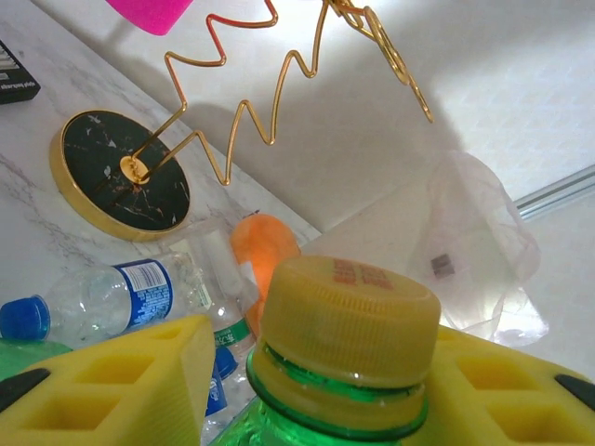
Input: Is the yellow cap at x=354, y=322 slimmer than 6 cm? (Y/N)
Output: Y
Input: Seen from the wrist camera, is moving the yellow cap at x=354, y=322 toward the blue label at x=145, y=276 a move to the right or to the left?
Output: Left
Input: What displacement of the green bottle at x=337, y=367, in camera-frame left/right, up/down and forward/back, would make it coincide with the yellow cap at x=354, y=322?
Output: 0.3 cm to the right, 0.7 cm up and 0.0 cm back
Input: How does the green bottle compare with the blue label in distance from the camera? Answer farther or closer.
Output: Closer
